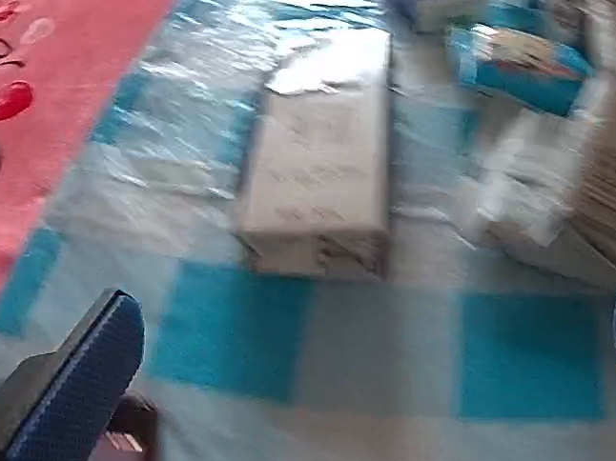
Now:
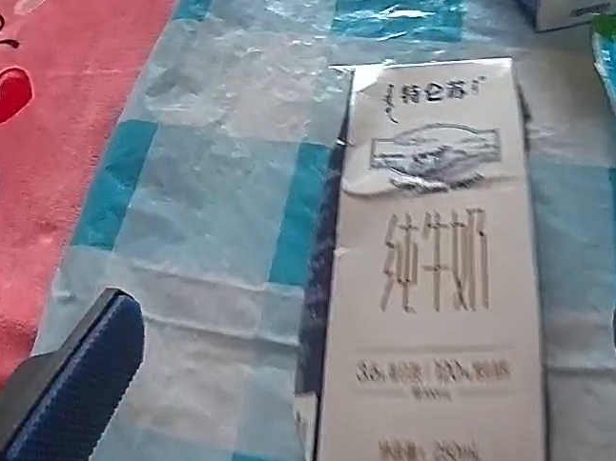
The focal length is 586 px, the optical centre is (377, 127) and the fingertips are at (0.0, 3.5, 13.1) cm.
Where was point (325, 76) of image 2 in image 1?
[268, 57]
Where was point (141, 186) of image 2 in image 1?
[136, 112]
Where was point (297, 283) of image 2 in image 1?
[235, 163]
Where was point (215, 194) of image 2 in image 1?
[187, 117]
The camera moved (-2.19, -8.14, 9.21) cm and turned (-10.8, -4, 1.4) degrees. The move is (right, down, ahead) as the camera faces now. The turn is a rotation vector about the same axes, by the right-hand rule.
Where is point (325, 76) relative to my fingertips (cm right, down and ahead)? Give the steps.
Same point in image 1: (268, 57)
Lens distortion: small
With the camera's turn undone = (268, 57) rotated by (10.8, 4, -1.4) degrees = (303, -55)
Shift in y = -55 - 76 = -131 px
Pixels from centre = -55 - 127 = -182 px
Depth = (focal length × move down - pixels from centre × move ahead) / shift = (586 × (-8.14) - (-182) × 9.21) / (-131) = (-4770.04 - (-1676.22)) / (-131) = -3093.82 / (-131) = 23.6 cm
Right of the camera = (x - centre x) × depth / focal length = (325 - 377) × 23.6 / 586 = -2.1 cm
Down from the camera = (y - centre y) × depth / focal length = (76 - 127) × 23.6 / 586 = -2.1 cm
From the fingertips = (right, down, depth) - fingertips = (-2.1, -2.1, 23.6) - (0.0, 3.5, 13.1) = (-2.1, -5.6, 10.5) cm
Between the fingers? no
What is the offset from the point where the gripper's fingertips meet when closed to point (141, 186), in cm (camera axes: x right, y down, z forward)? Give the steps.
Same point in image 1: (136, 112)
Lens distortion: noticeable, but triangulation still works here
With the camera's turn undone = (136, 112) rotated by (10.8, 4, -1.4) degrees = (176, 7)
Shift in y = 7 - 186 = -179 px
Pixels from centre = 7 - 127 = -120 px
Depth = (focal length × move down - pixels from centre × move ahead) / shift = (586 × (-8.14) - (-120) × 9.21) / (-179) = (-4770.04 - (-1105.2)) / (-179) = -3664.84 / (-179) = 20.5 cm
Right of the camera ≈ -8.7 cm
Down from the camera ≈ 2.2 cm
From the fingertips = (right, down, depth) - fingertips = (-8.7, 2.2, 20.5) - (0.0, 3.5, 13.1) = (-8.7, -1.3, 7.4) cm
Between the fingers? no
